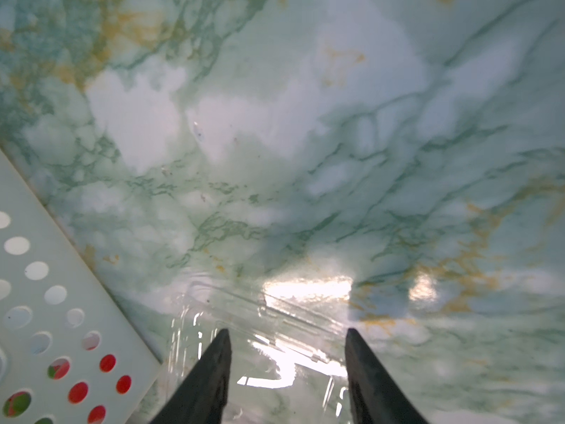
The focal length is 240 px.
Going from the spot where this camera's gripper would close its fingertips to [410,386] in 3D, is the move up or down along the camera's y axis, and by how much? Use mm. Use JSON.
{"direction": "down", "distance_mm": 22}

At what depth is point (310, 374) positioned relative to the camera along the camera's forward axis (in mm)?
120

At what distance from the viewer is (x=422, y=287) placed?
0.09m

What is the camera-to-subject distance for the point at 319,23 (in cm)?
7.4

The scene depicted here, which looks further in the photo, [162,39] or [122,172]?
[122,172]

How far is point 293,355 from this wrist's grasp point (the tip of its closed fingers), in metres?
0.03

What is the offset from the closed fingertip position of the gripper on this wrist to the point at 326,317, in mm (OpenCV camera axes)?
(21, -6, 11)

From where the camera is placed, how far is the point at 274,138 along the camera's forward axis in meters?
0.09

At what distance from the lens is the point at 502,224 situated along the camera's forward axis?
0.255 ft

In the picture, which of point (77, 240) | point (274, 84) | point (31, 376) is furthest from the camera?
point (77, 240)

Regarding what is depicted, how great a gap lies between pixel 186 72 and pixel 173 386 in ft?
0.57

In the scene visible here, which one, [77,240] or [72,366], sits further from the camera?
[77,240]

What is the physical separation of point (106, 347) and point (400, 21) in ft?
0.62

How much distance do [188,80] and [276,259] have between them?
0.250ft

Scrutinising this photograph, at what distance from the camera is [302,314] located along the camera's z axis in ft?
0.36

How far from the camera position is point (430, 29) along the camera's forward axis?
0.07 metres

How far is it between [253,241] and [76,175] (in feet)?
0.33

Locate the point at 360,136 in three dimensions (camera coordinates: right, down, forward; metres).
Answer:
(0.026, -0.024, 0.081)

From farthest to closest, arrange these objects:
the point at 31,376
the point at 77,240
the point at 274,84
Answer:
the point at 77,240 > the point at 31,376 > the point at 274,84

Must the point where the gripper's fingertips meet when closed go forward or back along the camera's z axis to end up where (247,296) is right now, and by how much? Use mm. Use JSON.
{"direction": "forward", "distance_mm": 19}

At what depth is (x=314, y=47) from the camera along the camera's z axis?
7.6 cm

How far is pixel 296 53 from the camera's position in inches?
3.06

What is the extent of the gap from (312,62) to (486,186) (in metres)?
0.07

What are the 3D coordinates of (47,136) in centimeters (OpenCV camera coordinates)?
(-12.0, -3.6, 11.8)

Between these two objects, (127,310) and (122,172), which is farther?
(127,310)

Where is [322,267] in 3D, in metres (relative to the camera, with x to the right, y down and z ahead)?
(0.017, 0.021, 0.100)

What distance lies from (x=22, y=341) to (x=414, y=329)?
0.17m
